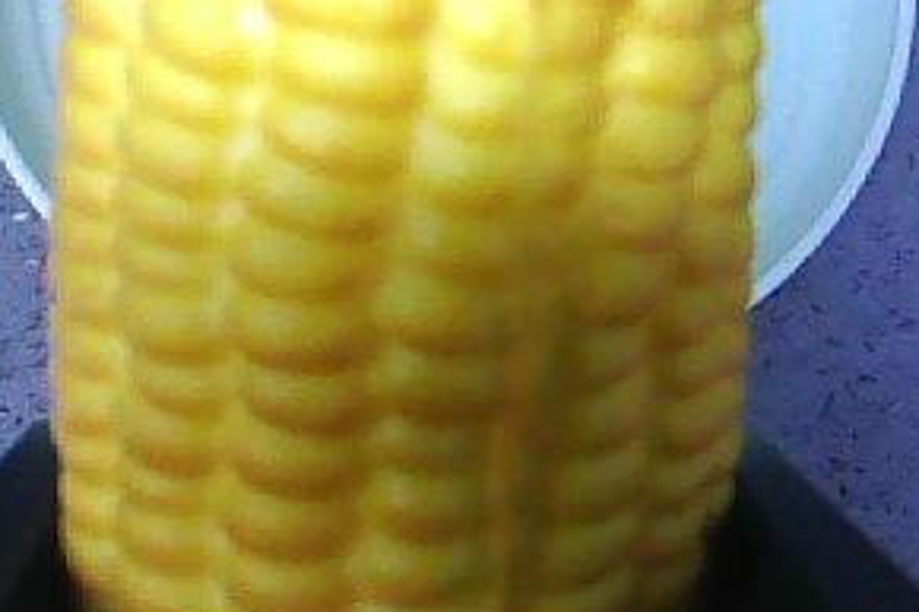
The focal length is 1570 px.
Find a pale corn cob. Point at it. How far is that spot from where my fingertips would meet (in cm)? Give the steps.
Where the fingertips would meet: at (407, 539), depth: about 12.0 cm
Pale corn cob: at (407, 239), depth: about 8.4 cm
Ahead = object depth - fingertip depth = 8.4 - 12.0 = -3.6 cm
Right of the fingertips: about 0.0 cm
Down from the fingertips: about -2.5 cm
Straight-line distance = sqrt(ahead^2 + right^2 + down^2) = sqrt((-3.6)^2 + 0.0^2 + (-2.5)^2) = 4.4 cm
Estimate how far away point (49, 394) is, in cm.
30.3
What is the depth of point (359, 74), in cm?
8.2
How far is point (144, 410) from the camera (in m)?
0.090
